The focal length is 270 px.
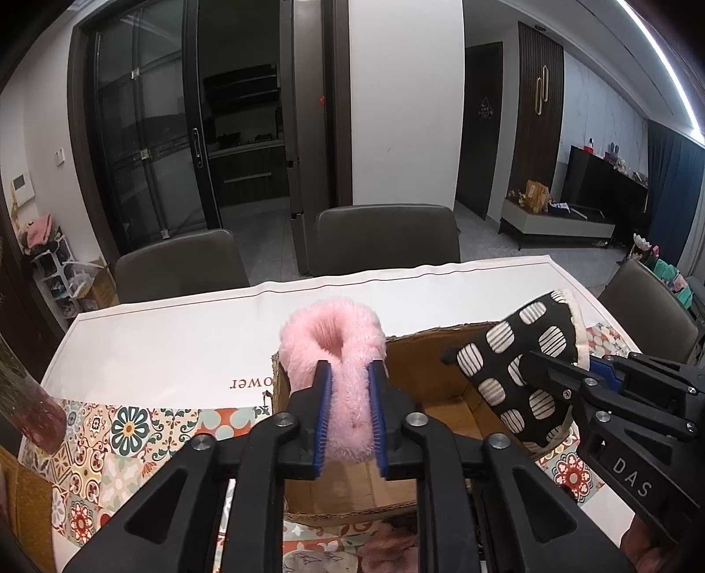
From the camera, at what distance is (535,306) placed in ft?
0.431

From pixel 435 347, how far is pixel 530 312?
0.434ft

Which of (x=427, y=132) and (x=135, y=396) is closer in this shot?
(x=135, y=396)

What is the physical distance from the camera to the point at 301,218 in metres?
1.581

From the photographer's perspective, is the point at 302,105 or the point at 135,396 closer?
the point at 135,396

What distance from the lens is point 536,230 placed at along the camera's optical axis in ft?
6.608

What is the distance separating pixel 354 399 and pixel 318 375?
0.058 feet

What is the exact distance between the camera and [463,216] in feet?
9.108

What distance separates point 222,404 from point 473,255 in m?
2.191

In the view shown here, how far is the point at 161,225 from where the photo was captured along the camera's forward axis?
124.7 centimetres

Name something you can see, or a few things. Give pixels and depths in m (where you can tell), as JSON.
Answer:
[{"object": "cardboard box", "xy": [440, 388], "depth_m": 0.313}, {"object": "bench", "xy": [176, 347], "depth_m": 0.426}, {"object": "pink fluffy band", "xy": [334, 344]}]

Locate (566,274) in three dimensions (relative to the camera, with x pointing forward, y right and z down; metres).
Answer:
(0.589, 0.620, -0.071)

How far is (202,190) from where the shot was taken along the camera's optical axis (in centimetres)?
118.7

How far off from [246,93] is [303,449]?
3563 millimetres

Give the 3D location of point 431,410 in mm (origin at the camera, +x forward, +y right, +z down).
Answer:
(323, 108, 144)

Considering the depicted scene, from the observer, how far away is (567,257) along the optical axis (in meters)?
2.120

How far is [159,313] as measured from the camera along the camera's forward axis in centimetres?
50.0

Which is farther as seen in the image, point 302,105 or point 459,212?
point 459,212
